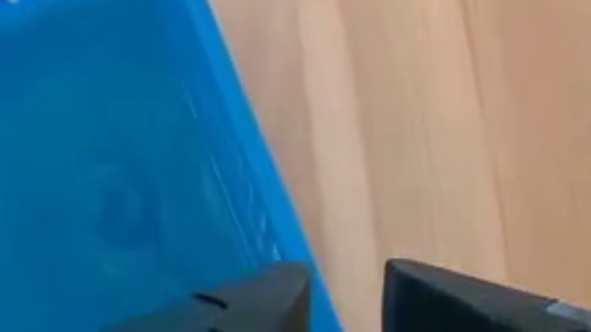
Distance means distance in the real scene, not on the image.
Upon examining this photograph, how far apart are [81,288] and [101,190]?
1.20 inches

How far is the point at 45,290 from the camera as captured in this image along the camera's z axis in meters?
0.216

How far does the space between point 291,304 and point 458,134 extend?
140 millimetres

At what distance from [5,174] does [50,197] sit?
0.017 m

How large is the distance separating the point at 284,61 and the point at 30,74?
0.276ft

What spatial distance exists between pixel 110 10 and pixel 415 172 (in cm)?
11.2

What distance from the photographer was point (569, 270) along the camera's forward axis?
19.9cm

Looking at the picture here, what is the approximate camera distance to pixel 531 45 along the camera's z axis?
0.217m

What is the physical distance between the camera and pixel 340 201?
21.1 centimetres

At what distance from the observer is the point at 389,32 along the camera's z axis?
0.733 feet

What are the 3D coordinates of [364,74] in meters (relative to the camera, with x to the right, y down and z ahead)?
(0.021, -0.028, 0.220)

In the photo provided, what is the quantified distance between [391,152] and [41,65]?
117mm

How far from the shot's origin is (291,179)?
214 mm

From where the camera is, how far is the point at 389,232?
207 mm

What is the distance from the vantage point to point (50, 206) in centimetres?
22.3

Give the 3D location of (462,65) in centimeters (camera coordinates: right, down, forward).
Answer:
(5.0, -3.0, 21.8)

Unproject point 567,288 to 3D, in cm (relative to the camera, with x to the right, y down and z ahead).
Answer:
(7.4, 3.4, 19.8)

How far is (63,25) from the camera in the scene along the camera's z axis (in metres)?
0.236
